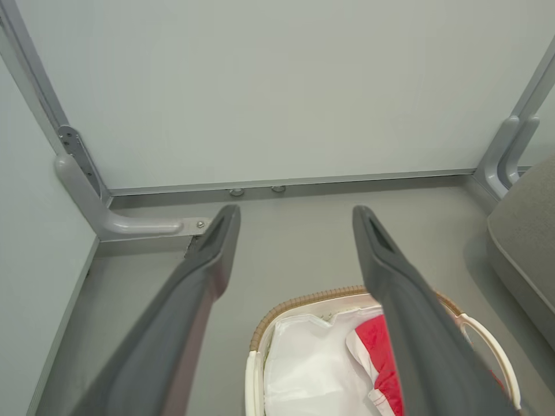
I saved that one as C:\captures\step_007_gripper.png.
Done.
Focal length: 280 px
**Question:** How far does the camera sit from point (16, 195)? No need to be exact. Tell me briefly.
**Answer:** Depth: 0.34 m.

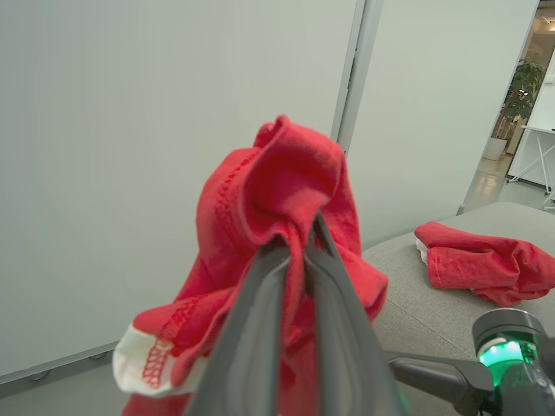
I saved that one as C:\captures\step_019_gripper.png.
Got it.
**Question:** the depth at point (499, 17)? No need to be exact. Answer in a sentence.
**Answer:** It's about 0.92 m away.

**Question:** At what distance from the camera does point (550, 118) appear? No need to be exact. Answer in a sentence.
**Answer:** I'd say 2.82 m.

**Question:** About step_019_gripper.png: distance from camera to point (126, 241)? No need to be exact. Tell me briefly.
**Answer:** 0.53 m, roughly.

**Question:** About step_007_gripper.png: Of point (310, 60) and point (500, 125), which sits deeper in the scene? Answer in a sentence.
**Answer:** I think point (500, 125).

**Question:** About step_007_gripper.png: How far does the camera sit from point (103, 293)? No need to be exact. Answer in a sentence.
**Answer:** It's 0.54 m away.

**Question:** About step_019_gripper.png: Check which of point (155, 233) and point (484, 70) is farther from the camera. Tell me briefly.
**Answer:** Farther: point (484, 70)

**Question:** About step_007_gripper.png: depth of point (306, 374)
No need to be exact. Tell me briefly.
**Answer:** About 0.39 m.

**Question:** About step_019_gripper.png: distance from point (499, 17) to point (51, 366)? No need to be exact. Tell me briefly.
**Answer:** Somewhere around 1.62 m.

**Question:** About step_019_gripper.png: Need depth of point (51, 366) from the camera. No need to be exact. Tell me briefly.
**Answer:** Estimated at 0.54 m.

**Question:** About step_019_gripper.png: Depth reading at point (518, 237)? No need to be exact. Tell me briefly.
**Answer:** Roughly 0.67 m from the viewpoint.

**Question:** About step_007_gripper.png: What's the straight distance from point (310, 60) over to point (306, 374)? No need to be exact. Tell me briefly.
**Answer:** Around 0.50 m, point to point.

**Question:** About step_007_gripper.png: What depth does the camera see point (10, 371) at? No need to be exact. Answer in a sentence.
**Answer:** It's 0.32 m away.

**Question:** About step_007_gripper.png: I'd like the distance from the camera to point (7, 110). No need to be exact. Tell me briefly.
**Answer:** Approximately 0.33 m.

